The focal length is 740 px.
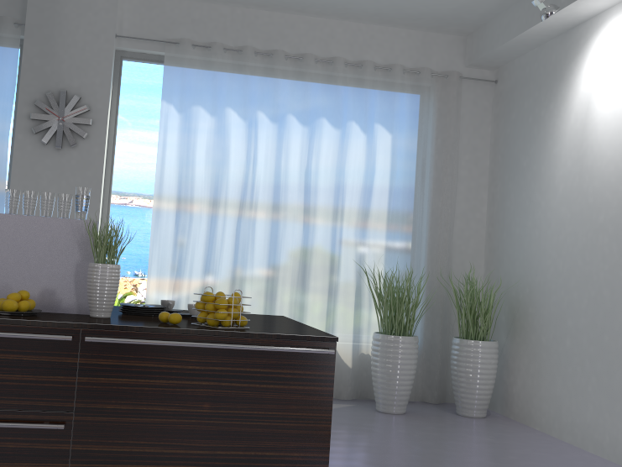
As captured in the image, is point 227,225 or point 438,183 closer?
point 227,225

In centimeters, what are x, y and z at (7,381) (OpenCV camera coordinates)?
(-122, 60, 295)

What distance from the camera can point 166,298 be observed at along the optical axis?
21.1ft

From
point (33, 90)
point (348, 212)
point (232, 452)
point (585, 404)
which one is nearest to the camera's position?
point (232, 452)

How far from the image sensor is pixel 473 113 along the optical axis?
725 cm

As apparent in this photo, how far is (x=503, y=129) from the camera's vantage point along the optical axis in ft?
23.1

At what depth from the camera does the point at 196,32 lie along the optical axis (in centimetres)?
667

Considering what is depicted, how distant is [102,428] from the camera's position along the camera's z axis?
3.03 meters

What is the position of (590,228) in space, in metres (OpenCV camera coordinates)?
(2.05, -0.04, 5.57)

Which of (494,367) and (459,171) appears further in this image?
(459,171)

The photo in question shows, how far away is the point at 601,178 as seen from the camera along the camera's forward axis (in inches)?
216

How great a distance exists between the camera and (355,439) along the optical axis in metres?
5.18

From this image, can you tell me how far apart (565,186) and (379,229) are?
67.1 inches

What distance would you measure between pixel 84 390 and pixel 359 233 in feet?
13.5

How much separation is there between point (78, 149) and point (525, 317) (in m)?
4.05

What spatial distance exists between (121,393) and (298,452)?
0.79m

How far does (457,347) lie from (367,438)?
154cm

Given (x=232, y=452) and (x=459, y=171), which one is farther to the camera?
(x=459, y=171)

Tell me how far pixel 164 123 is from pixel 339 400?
2.93 meters

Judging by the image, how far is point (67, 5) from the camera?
20.6ft

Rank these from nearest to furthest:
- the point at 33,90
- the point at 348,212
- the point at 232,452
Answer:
the point at 232,452 < the point at 33,90 < the point at 348,212

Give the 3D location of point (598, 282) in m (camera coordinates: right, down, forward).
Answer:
(2.05, 0.35, 5.42)

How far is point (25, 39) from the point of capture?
6.19 m
